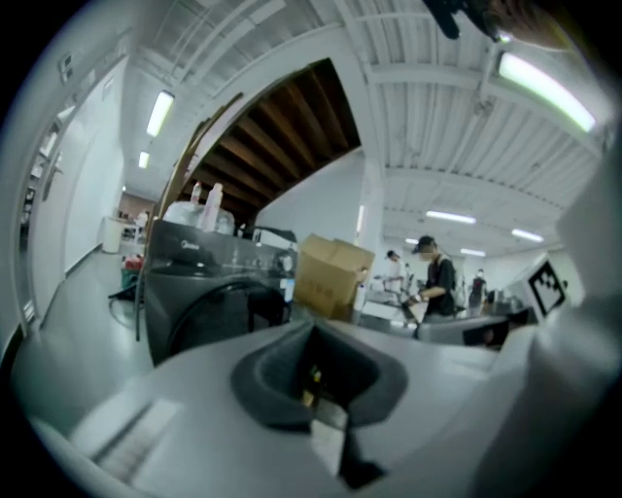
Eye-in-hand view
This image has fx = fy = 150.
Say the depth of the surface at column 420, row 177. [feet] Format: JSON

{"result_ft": 6.4}

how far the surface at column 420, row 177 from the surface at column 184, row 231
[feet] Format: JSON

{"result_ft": 9.5}

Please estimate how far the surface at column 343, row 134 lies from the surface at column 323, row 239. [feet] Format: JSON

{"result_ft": 4.6}

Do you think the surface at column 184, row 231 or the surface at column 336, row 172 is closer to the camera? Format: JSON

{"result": "surface at column 184, row 231"}

